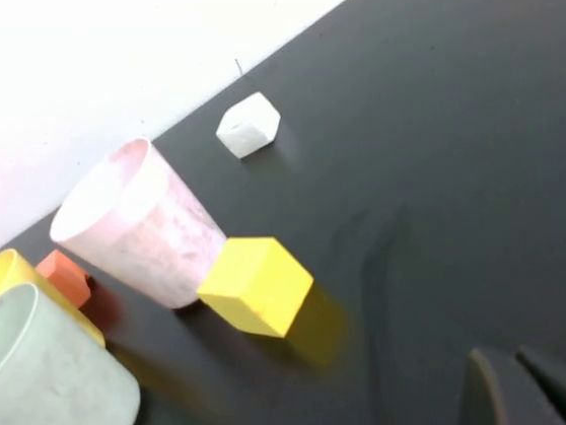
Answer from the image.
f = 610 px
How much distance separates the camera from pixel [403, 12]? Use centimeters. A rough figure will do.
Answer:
46 centimetres
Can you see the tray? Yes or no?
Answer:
no
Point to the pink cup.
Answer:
[145, 225]
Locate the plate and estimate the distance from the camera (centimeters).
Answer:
This photo doesn't show any plate.
